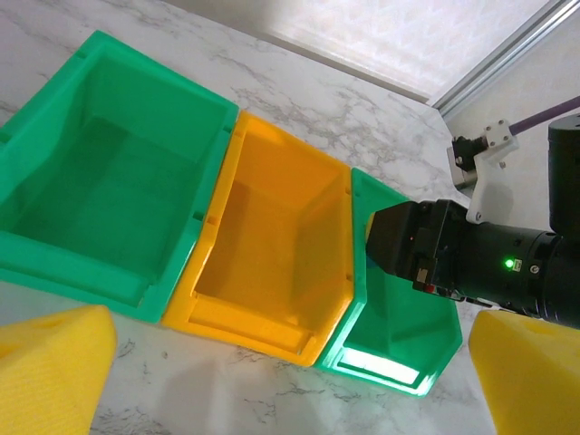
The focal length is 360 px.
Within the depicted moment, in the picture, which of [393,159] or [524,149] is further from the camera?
[524,149]

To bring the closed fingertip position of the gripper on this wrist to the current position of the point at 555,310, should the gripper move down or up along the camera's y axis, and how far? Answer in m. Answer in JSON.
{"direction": "down", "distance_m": 0.023}

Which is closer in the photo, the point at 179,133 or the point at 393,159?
the point at 179,133

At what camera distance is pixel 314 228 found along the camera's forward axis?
33.8 centimetres

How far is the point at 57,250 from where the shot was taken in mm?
207

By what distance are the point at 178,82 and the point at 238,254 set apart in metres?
0.154

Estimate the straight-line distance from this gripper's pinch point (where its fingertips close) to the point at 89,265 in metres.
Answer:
0.170

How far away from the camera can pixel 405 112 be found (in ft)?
2.229

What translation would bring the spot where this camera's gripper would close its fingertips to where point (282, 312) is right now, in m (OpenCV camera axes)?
(-0.007, 0.055, 0.219)

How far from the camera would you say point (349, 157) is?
50.0 centimetres

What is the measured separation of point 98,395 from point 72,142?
0.263 meters

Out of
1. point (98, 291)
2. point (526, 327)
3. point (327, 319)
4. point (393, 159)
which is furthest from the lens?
point (393, 159)

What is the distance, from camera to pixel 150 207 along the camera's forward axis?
30.0 cm

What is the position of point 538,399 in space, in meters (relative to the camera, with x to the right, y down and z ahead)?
(0.050, 0.037, 0.070)

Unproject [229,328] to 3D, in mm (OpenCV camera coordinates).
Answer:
(-41, 79, 249)

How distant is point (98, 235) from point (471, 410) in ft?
1.351

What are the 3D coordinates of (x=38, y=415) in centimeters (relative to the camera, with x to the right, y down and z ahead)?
(-4.9, 3.9, 6.9)

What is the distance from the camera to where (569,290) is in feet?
0.622

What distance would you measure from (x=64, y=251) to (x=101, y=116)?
0.157 meters

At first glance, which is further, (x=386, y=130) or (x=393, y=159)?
(x=386, y=130)

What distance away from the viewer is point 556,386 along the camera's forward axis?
0.066 metres

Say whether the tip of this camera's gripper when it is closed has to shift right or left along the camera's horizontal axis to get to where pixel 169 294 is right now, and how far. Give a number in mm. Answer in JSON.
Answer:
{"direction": "left", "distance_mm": 77}

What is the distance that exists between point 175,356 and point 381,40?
60.4 centimetres

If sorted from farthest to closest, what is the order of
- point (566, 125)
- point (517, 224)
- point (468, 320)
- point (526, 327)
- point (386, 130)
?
point (517, 224), point (386, 130), point (468, 320), point (566, 125), point (526, 327)

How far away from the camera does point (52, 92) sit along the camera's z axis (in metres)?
0.220

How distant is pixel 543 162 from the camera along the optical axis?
648 mm

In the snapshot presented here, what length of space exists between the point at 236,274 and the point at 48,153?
0.559ft
